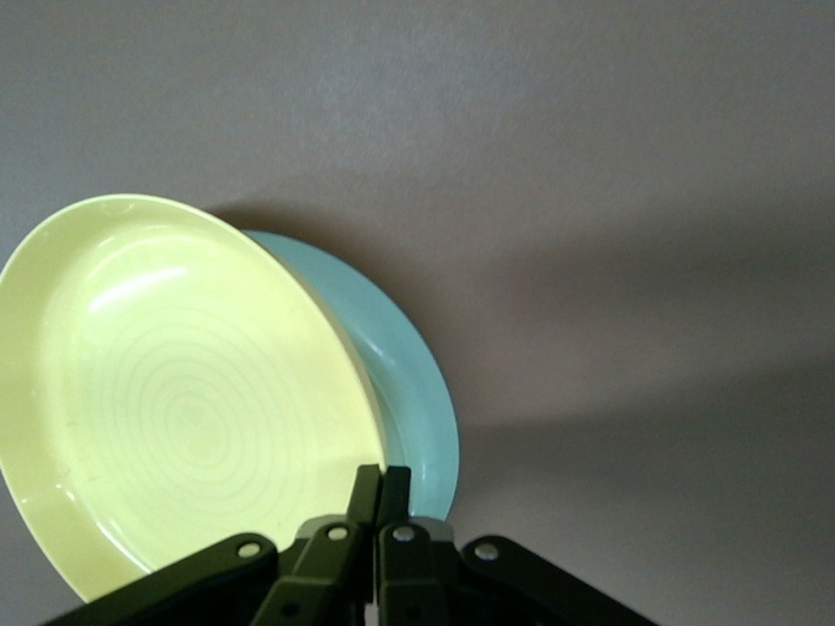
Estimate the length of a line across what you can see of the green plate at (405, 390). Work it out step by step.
Physical span ~ 11.4 cm
Edge pixels: (311, 245), (455, 489)
Span in the image = sqrt((455 - 311)**2 + (489 - 245)**2) = 283 px
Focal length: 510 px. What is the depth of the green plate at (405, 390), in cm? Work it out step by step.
Distance = focal length * physical span / span in the image = 510 * 11.4 / 283 = 20.5 cm
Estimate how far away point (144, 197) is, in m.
0.154
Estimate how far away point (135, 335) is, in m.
0.192
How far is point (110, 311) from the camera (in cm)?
19.1
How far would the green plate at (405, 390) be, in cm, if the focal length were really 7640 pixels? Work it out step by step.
Distance = focal length * physical span / span in the image = 7640 * 11.4 / 283 = 307.8 cm
